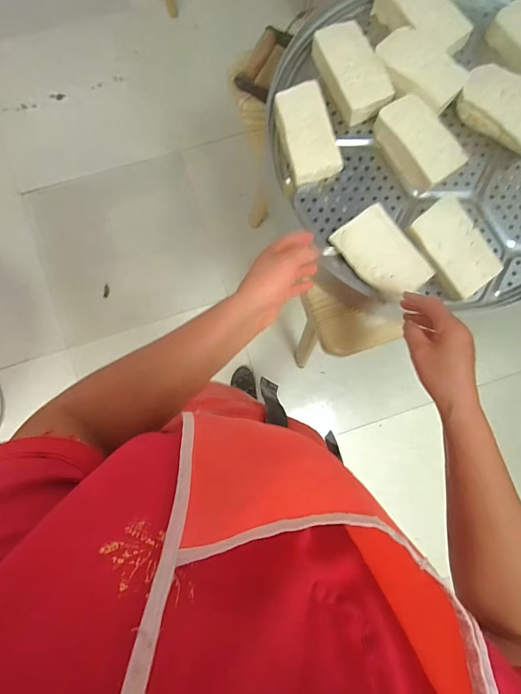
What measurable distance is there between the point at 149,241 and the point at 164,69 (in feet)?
2.25

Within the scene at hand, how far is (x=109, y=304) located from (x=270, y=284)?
1174 mm

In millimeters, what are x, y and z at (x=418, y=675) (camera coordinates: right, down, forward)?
(78, 162, 185)

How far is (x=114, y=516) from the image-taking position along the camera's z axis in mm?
190

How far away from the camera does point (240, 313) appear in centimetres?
37.7

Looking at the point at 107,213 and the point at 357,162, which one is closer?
the point at 357,162

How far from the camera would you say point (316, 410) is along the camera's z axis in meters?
1.37

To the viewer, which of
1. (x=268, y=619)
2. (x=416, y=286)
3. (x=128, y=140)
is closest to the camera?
(x=268, y=619)

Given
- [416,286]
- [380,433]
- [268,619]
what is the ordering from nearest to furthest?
[268,619] < [416,286] < [380,433]

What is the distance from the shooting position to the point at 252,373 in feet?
4.33

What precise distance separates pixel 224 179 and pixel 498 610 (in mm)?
1392

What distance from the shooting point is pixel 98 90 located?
1439mm

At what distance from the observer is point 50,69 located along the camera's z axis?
4.549 feet

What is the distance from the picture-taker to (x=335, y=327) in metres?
0.66

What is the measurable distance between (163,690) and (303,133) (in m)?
0.62

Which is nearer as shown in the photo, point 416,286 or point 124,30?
point 416,286

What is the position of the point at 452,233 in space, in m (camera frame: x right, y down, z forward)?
(0.279, -0.165, 0.545)

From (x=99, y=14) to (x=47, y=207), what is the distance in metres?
0.79

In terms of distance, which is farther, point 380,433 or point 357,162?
point 380,433

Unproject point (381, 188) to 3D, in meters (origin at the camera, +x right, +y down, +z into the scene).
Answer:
(0.188, -0.247, 0.584)

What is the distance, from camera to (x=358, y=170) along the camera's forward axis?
58.8 centimetres

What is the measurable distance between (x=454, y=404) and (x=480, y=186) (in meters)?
0.41

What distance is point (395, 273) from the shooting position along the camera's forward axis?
0.54 meters
